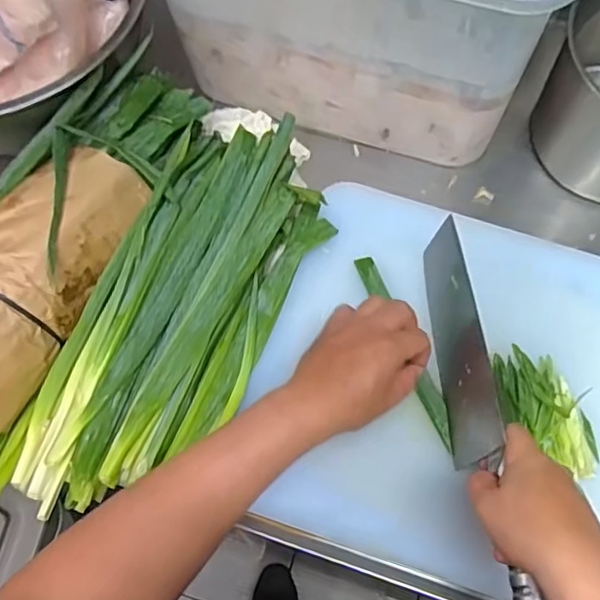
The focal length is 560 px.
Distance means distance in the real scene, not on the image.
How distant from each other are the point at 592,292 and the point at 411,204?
195mm

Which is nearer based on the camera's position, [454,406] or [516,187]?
[454,406]

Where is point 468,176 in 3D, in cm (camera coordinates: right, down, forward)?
(18.5, -12.3, 63.4)

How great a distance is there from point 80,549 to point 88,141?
38.7 centimetres

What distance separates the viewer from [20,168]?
536 millimetres

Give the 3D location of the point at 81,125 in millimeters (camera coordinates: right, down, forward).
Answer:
(-201, -152, 572)

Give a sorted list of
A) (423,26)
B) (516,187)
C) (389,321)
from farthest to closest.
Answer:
1. (516,187)
2. (423,26)
3. (389,321)

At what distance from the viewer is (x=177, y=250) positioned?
54.7 centimetres

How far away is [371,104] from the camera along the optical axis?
1.998 ft

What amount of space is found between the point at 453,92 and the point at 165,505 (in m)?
0.445

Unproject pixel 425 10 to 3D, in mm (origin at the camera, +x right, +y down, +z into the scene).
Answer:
(104, -223, 502)

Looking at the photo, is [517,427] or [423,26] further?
[423,26]

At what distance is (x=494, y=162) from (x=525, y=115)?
5.7 centimetres

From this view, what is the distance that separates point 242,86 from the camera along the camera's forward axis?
2.174 feet

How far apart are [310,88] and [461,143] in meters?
0.163

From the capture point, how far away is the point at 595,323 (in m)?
0.519

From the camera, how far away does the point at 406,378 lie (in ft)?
1.496

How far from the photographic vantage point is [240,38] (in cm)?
59.8

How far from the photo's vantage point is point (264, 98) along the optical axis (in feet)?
2.173

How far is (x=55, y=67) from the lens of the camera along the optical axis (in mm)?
569

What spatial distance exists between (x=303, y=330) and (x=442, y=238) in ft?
0.503

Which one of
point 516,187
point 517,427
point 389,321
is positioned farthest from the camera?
point 516,187
